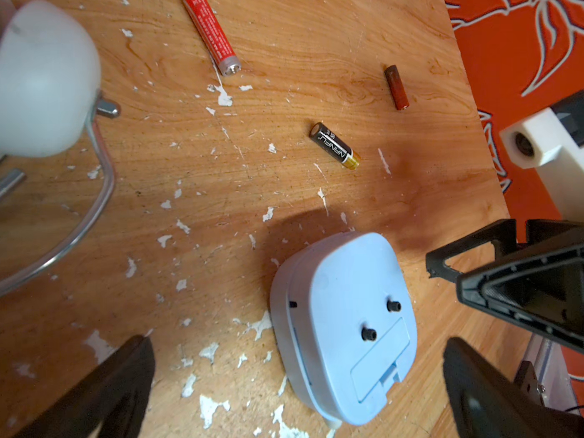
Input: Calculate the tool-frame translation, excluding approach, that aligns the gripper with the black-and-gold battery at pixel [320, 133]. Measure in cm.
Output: right by 1.2; up by 2.8
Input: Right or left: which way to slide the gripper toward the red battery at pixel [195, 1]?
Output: left
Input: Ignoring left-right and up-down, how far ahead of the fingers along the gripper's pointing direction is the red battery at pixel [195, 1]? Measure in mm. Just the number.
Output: 139
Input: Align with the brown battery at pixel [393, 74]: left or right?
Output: right
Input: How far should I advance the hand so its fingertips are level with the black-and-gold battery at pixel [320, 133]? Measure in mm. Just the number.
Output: 151
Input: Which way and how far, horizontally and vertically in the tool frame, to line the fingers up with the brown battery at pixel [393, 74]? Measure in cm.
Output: right by 10.3; up by 5.5
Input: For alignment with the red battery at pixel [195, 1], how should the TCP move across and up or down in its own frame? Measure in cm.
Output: left by 6.6; up by 10.8
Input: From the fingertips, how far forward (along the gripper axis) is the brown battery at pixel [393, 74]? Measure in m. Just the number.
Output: 0.287
